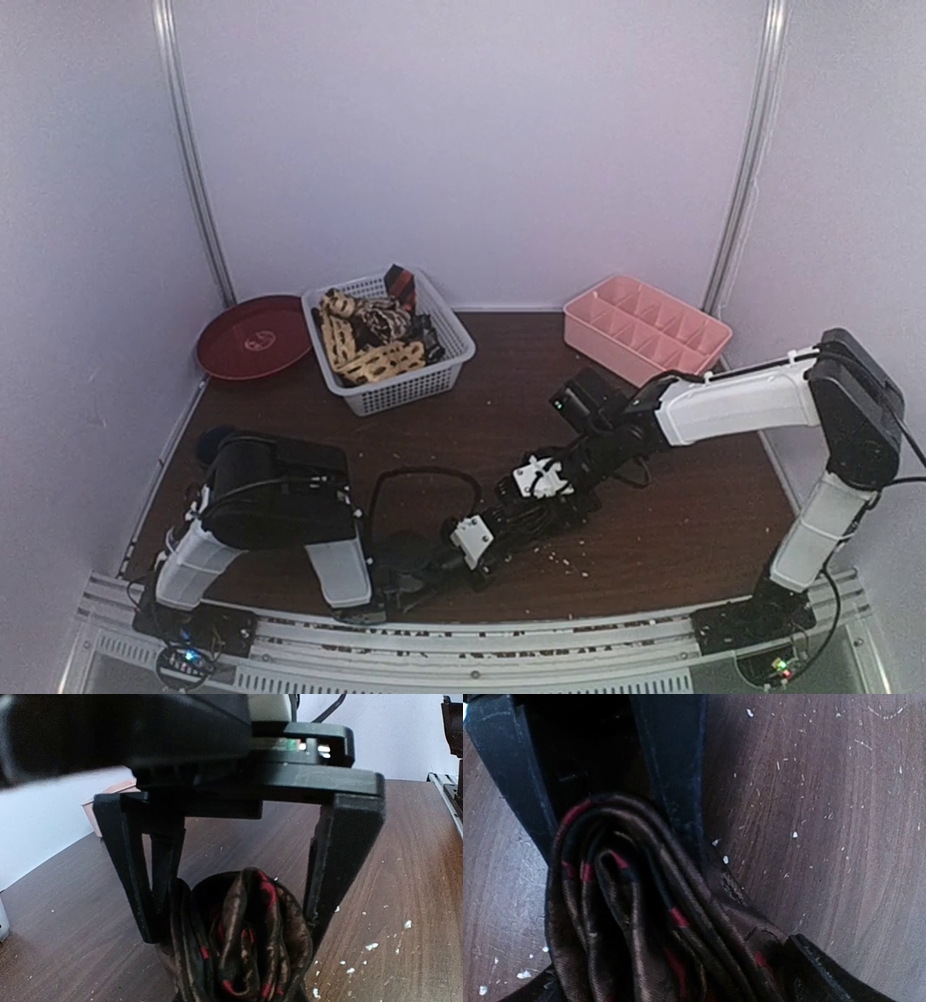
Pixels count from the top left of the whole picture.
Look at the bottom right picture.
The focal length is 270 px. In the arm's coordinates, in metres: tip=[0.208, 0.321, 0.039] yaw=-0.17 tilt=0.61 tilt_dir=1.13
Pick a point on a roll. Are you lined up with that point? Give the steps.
Roll: pixel (636, 930)
Going straight down, the gripper lands at: (691, 954)
Error right in the picture ≈ -0.020 m
Error up in the picture ≈ 0.021 m
Picture right, in the arm's axes = (cos(yaw), sin(yaw)) = (cos(-0.17), sin(-0.17)) = (0.986, -0.169)
Picture up, in the arm's axes = (-sin(yaw), cos(yaw)) = (0.169, 0.986)
Move = error right × picture right + error up × picture up = -0.020 × (0.986, -0.169) + 0.021 × (0.169, 0.986) = (-0.016, 0.024) m
Goal = tip + move = (0.208, 0.321) + (-0.016, 0.024) = (0.192, 0.345) m
Length of the move = √((-0.016)² + 0.024²) = 0.029 m
Lined up (within 0.02 m)? 0.029 ≥ 0.02, so no
